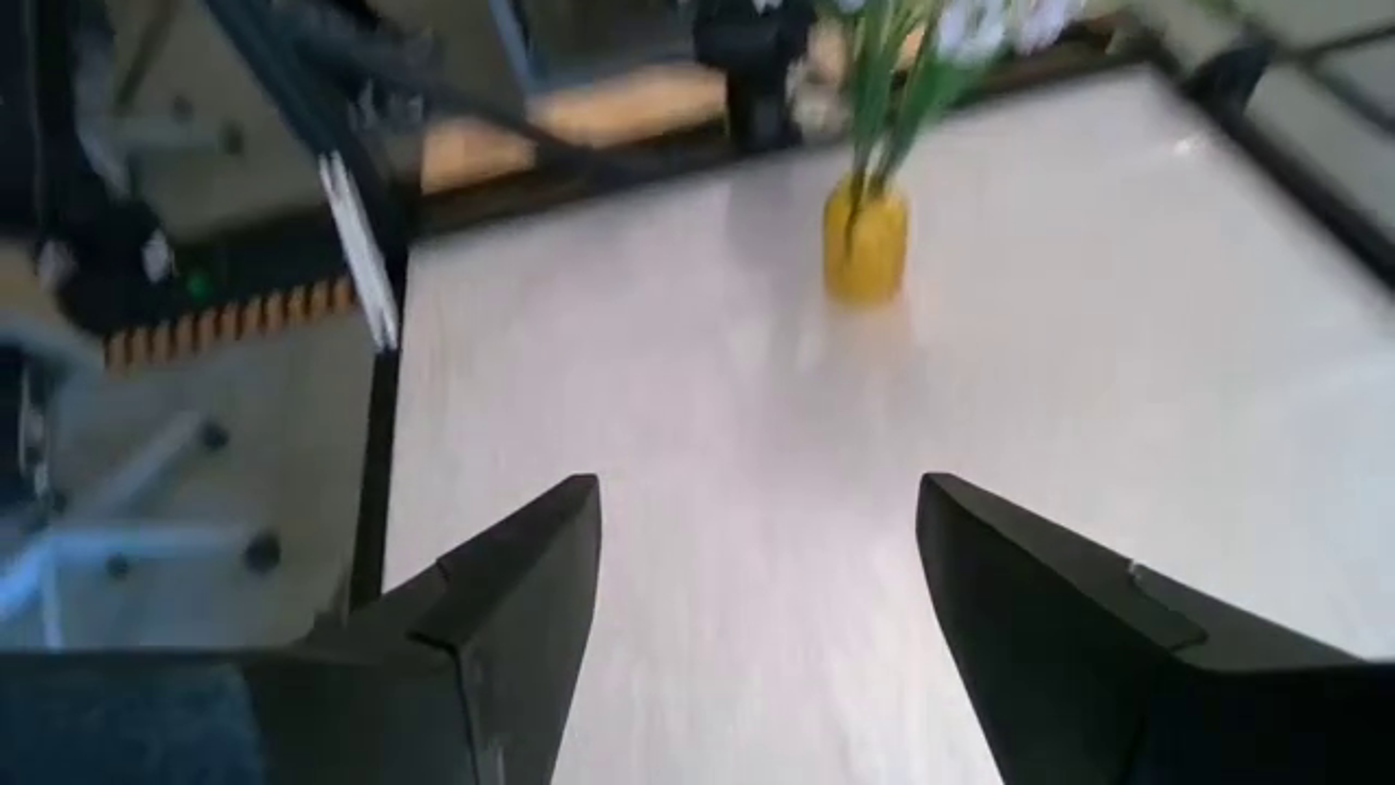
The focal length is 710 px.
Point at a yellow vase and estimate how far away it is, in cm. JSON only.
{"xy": [864, 247], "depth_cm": 50.4}
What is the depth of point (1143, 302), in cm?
50.6
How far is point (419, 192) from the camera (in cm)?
70.4
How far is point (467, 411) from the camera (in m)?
0.559
